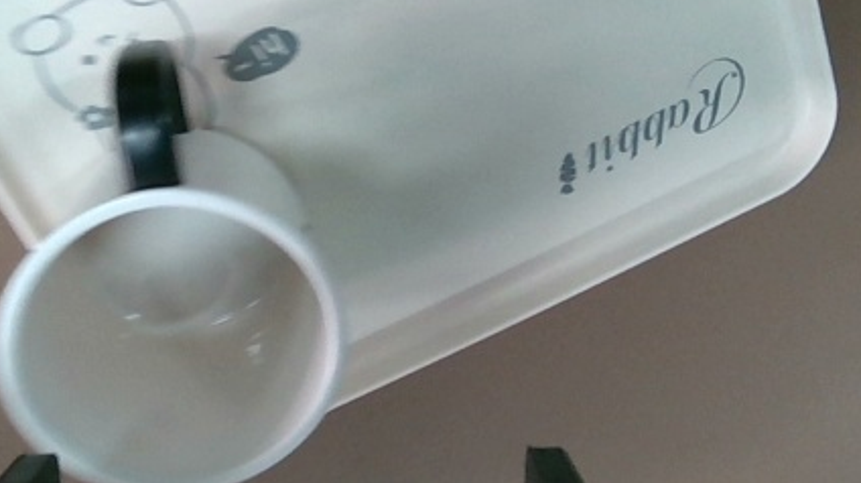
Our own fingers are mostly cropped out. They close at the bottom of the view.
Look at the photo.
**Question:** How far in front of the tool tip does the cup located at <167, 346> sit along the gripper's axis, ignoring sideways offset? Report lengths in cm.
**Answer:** 13.2 cm forward.

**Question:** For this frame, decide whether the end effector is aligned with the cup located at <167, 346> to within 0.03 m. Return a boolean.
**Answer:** false

